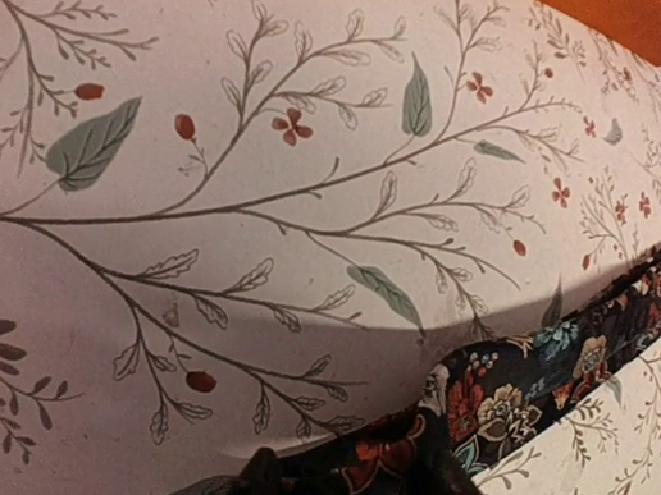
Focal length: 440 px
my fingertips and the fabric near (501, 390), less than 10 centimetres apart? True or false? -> True
